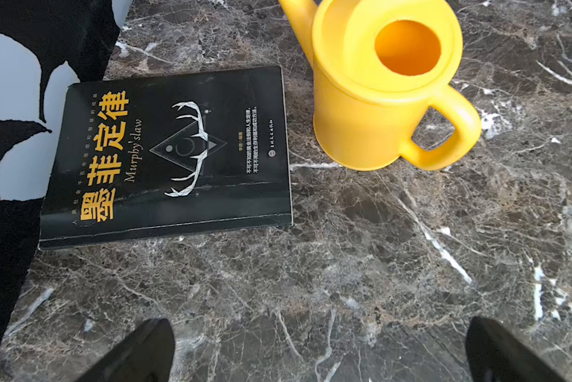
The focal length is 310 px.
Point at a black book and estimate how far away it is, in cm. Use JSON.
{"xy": [171, 160], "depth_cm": 27.3}
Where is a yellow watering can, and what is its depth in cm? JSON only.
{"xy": [381, 36], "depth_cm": 19.7}
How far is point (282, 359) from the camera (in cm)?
23.3
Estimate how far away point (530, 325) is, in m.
0.24
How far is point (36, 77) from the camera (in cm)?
29.2
